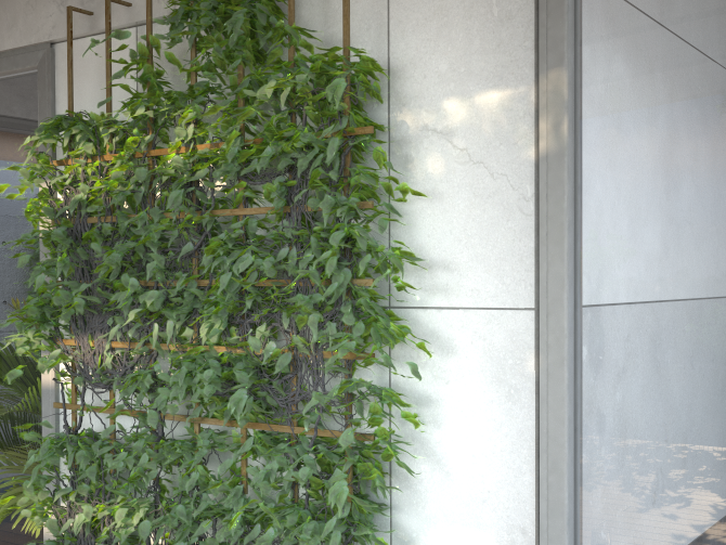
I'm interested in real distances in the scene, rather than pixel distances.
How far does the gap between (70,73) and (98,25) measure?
0.68 feet

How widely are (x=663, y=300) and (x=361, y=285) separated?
32.3 inches

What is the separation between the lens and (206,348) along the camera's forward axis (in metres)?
2.96

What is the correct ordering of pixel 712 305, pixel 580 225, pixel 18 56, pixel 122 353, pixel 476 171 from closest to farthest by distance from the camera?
pixel 712 305, pixel 580 225, pixel 476 171, pixel 122 353, pixel 18 56

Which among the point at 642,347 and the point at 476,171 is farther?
the point at 476,171

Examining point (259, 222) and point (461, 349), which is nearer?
point (461, 349)

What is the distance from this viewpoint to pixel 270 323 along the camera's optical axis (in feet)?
9.94

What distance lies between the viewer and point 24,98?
3837mm

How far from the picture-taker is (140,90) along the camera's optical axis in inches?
135

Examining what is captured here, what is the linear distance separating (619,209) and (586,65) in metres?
0.39

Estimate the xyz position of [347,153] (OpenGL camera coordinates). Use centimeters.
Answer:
(-4, 33, -271)

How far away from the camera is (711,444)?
2270 mm

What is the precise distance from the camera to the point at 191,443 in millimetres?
3064

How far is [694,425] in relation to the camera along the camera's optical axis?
7.53 feet

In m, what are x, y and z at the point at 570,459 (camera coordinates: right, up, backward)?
(0.54, -0.49, -2.46)

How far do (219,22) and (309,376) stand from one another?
1.13m

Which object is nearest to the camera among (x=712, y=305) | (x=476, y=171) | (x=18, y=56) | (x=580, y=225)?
(x=712, y=305)

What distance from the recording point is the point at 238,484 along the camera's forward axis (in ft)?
9.82

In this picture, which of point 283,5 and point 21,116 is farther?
point 21,116

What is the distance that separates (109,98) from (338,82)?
102 cm

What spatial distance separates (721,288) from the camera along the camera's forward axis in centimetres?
226

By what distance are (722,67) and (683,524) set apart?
112cm

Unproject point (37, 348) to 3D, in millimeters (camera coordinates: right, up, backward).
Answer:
(-1132, -266, -3421)
